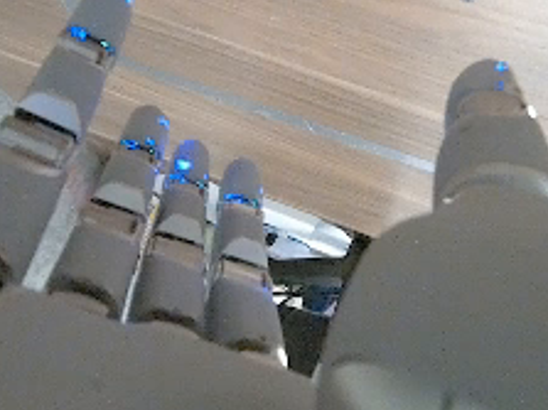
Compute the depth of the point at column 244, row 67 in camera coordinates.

Around 41.4 cm.

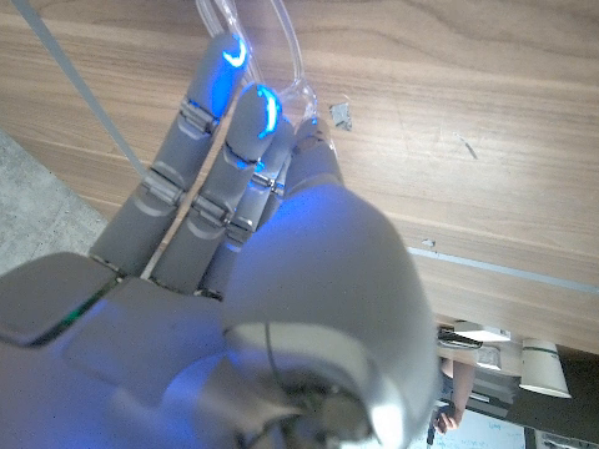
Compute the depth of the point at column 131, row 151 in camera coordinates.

Around 34.5 cm.

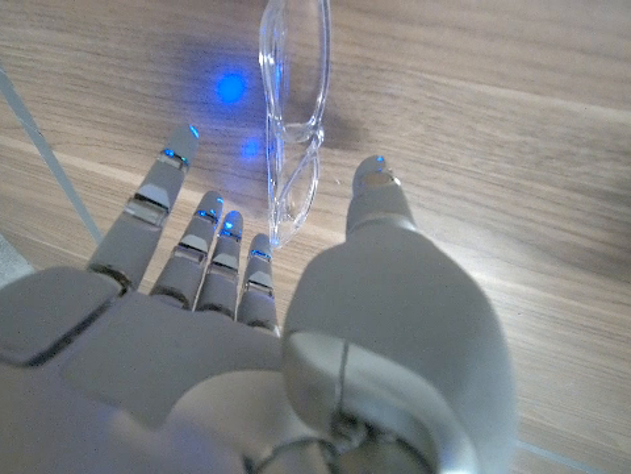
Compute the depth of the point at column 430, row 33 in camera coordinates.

Around 13.2 cm.

